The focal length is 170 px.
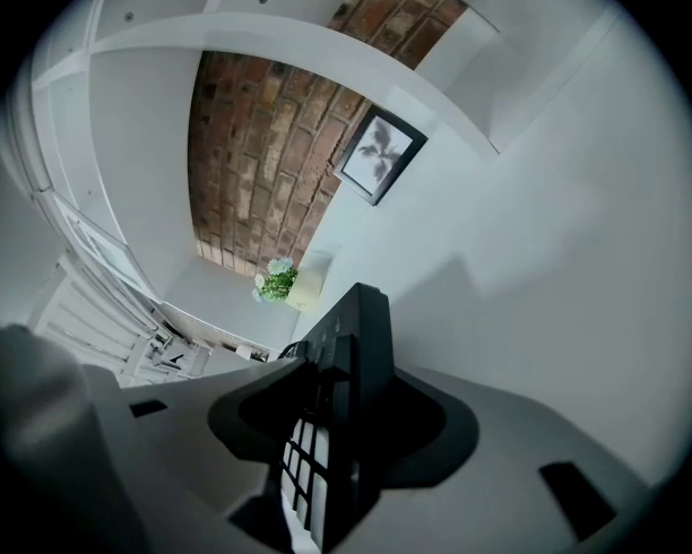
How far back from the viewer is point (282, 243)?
1.941 feet

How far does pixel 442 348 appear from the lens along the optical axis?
11.0cm

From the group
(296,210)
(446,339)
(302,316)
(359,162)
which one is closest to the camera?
(446,339)

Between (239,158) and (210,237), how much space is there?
391 mm

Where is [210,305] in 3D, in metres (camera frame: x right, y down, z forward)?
(-0.488, 0.104, 0.523)

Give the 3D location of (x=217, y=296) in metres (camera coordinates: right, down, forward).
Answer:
(-0.479, 0.073, 0.552)

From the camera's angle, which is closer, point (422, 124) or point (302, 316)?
point (422, 124)

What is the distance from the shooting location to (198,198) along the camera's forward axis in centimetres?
46.1

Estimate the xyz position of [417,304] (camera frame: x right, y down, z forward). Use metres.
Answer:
(0.065, 0.025, 0.149)

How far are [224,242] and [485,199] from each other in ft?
2.61

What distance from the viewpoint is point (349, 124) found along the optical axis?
0.30 meters

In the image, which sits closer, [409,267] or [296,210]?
[409,267]

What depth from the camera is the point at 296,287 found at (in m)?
0.44

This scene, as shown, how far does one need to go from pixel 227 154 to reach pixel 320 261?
1.366 feet

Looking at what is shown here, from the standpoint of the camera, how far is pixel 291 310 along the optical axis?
2.222ft

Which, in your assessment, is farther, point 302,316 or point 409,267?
point 302,316

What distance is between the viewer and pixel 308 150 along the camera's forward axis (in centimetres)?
35.7

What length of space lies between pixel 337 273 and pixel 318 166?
0.893 feet

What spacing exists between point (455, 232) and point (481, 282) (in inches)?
2.18

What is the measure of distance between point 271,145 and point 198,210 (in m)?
0.41

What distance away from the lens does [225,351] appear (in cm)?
200.9

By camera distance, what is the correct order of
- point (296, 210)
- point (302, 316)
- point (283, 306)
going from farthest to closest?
point (283, 306)
point (302, 316)
point (296, 210)

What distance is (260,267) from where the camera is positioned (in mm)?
707
